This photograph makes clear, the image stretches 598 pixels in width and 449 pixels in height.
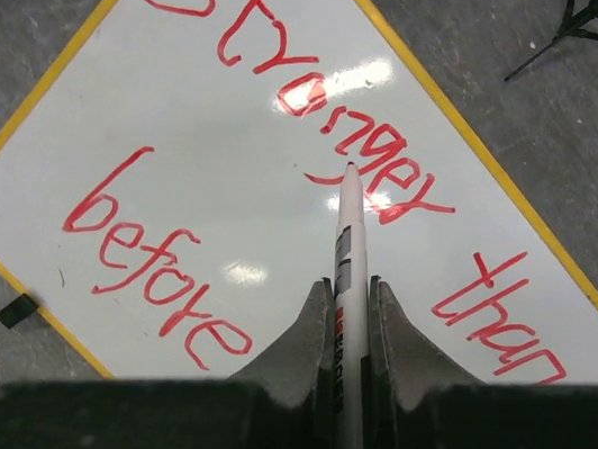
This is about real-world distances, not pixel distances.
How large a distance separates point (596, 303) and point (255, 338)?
7.53 inches

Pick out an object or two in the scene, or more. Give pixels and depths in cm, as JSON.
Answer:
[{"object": "white marker", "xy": [349, 236], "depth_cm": 15.1}]

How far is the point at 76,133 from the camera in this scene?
0.287 m

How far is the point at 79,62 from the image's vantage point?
0.273 m

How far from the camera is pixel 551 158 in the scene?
19.16 inches

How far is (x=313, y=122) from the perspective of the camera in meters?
0.247

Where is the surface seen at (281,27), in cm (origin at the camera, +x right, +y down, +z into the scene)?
(-0.7, -9.4, 23.8)

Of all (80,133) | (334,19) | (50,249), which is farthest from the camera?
(50,249)

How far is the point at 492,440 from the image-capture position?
0.030 meters

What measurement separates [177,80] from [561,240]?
40.7cm

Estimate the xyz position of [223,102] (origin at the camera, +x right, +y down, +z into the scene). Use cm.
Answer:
(-3.8, -6.2, 25.7)

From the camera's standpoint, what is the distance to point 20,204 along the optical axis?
0.312 meters

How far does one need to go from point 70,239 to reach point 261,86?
0.506 feet

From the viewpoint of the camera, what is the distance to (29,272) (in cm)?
32.6

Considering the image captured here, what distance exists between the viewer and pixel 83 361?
35.9cm

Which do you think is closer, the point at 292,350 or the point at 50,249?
the point at 292,350

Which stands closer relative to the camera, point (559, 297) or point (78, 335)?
point (559, 297)
